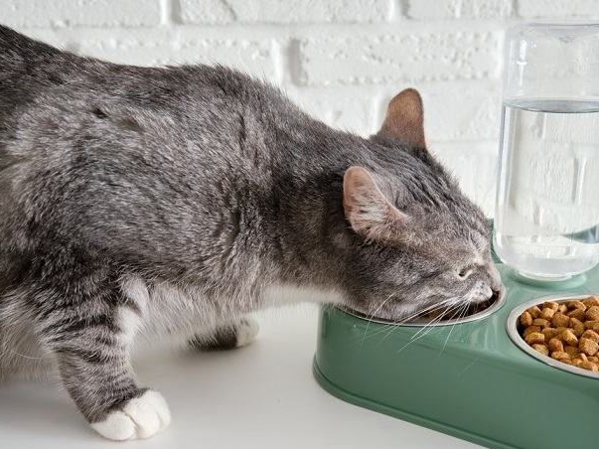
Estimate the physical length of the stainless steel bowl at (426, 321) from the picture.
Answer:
approx. 114 millimetres
